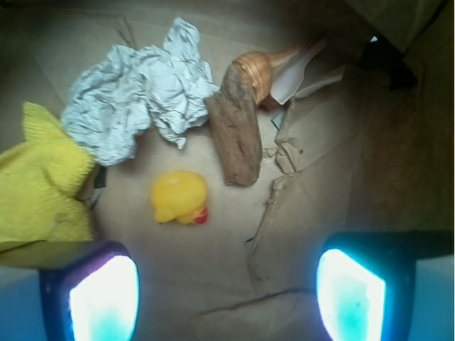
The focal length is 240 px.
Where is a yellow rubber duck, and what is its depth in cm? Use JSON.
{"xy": [181, 197], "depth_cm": 12.2}
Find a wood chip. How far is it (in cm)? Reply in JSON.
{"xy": [234, 135], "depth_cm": 11.2}
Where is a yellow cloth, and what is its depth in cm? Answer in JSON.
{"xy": [39, 178], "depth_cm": 10.0}
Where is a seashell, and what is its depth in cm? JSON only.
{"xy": [257, 69], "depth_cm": 11.4}
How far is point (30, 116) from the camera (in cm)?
11.7
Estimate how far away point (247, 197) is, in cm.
14.5
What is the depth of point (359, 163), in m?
0.15
